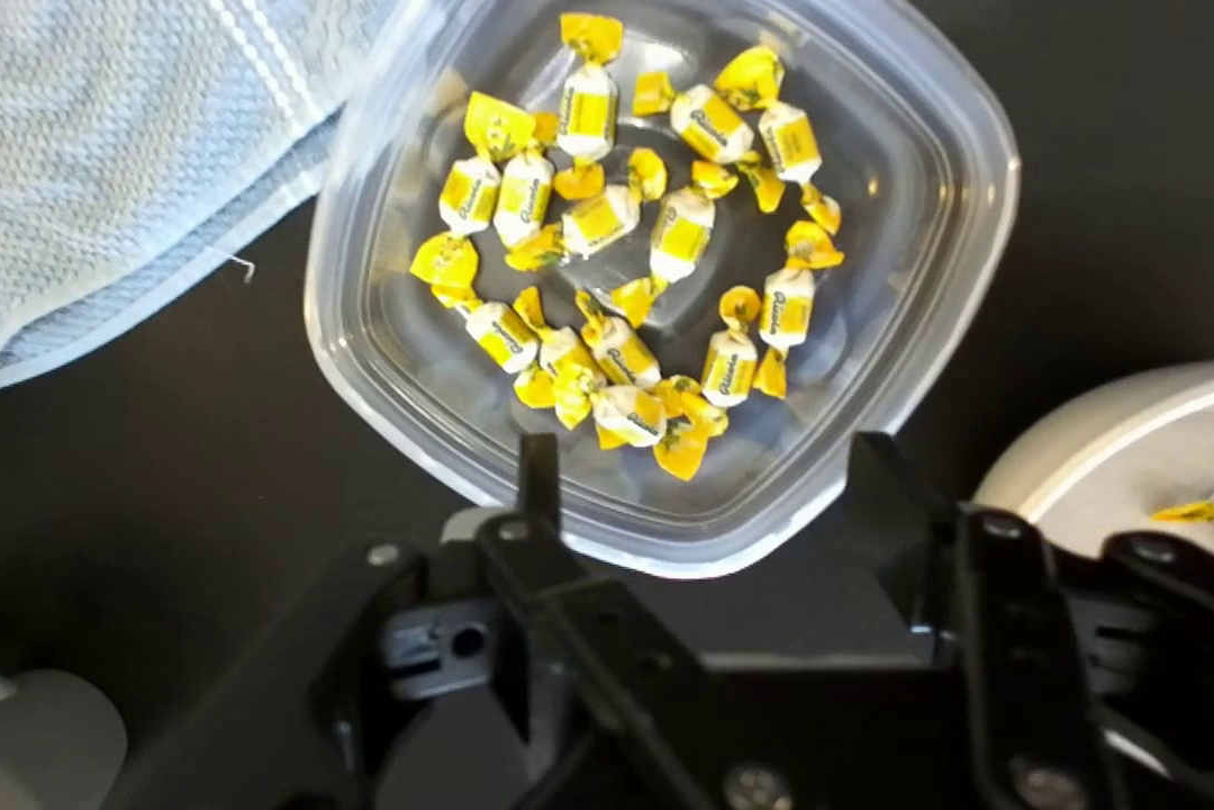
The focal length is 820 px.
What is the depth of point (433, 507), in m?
0.32
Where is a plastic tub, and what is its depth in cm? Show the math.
Position in the image: (912, 127)
Edge pixels: (307, 288), (984, 288)
Size in pixels = 984 - 307 = 677 px
Actual size: about 18.4 cm
Distance = focal length * actual size / size in pixels = 820 * 18.4 / 677 = 22.3 cm
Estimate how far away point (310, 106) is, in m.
0.26
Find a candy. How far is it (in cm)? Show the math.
Position in the image: (592, 35)
Edge pixels: (560, 106), (616, 108)
Size in pixels = sqrt((616 - 560)^2 + (108 - 106)^2) = 56 px
Actual size: about 1.7 cm
Distance = focal length * actual size / size in pixels = 820 * 1.7 / 56 = 24.9 cm
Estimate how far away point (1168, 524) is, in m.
0.27
